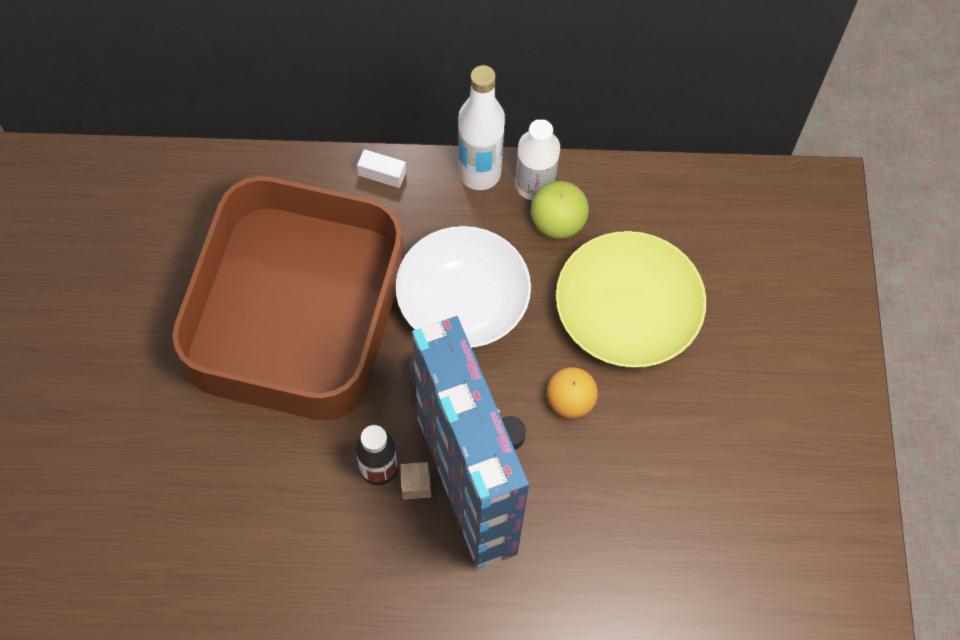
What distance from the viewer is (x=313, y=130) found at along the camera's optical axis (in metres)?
2.372

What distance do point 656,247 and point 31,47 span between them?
106.4 centimetres

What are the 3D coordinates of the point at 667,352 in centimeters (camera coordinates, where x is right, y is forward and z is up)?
(24.2, 176.5, -4.2)

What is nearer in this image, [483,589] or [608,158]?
[483,589]

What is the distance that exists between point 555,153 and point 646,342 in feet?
0.906

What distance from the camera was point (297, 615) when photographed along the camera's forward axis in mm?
1645

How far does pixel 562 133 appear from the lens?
2362 mm

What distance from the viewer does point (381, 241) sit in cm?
185.4

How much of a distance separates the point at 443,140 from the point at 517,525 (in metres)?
1.006

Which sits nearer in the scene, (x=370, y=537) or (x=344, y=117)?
(x=370, y=537)

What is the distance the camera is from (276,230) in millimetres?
1858

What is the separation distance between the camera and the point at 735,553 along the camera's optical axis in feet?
5.533

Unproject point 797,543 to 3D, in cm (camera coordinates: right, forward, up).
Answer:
(39.3, 169.3, -27.7)

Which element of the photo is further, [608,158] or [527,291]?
[608,158]

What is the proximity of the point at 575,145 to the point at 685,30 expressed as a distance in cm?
36.7

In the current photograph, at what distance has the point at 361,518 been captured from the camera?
1696 millimetres

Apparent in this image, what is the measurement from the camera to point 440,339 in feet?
4.888

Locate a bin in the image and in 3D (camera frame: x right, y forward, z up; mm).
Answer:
[290, 298], at (-252, 1816, 29)
